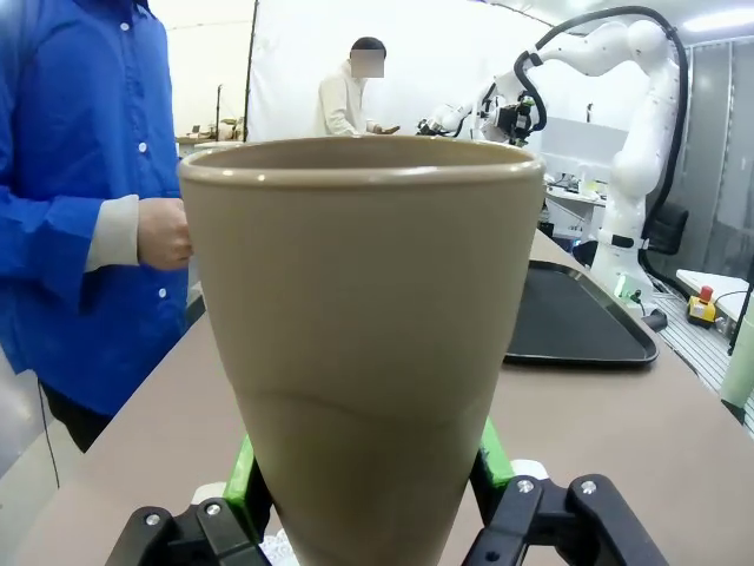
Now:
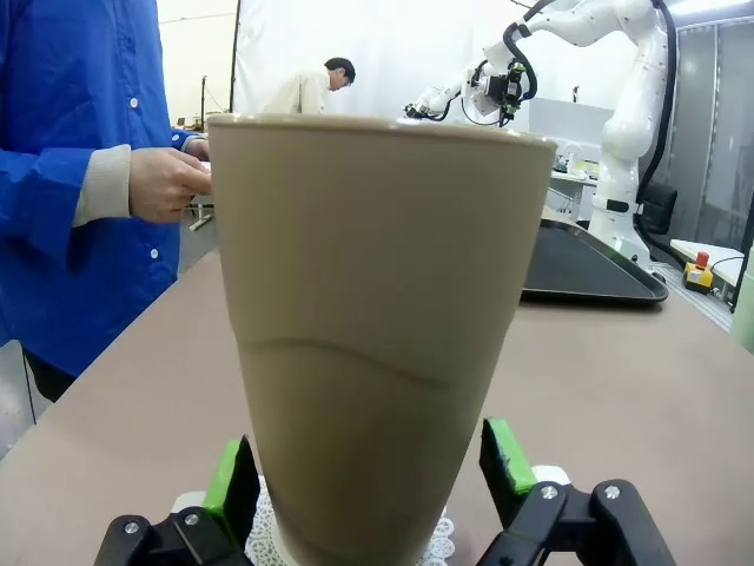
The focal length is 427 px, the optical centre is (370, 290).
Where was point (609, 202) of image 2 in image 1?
[614, 237]
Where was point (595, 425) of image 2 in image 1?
hidden
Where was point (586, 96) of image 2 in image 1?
[599, 113]
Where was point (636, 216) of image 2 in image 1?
[641, 251]
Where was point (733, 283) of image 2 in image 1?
[735, 319]
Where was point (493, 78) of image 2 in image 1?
[502, 110]
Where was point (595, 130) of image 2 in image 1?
[607, 153]
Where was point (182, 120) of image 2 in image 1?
[197, 128]
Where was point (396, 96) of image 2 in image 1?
[410, 111]
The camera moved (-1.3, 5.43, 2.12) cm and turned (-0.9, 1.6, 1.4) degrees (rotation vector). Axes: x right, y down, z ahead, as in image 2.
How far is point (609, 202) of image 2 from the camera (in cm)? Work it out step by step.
Same point in image 1: (614, 237)
Lens distortion: too large to triangulate
Estimated depth ≈ 89.0 cm
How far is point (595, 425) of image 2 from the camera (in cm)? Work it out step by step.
Same point in image 1: hidden, so can't triangulate
Estimated depth ≈ 23.4 cm
